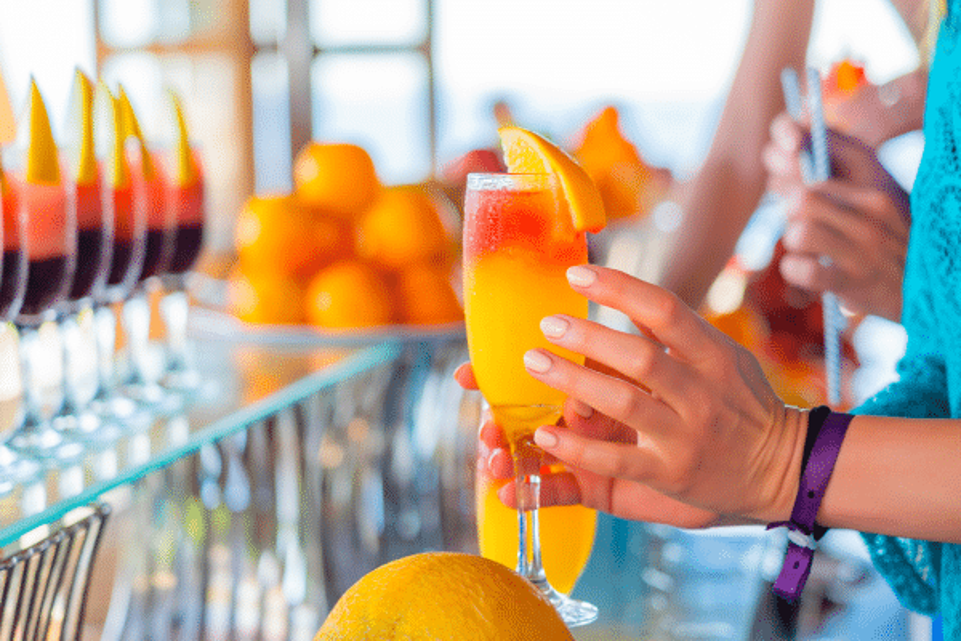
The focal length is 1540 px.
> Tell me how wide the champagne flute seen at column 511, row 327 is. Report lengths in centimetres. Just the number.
5.5
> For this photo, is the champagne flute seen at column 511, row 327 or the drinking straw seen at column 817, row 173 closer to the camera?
champagne flute
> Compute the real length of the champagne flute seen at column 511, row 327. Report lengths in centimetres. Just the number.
21.2
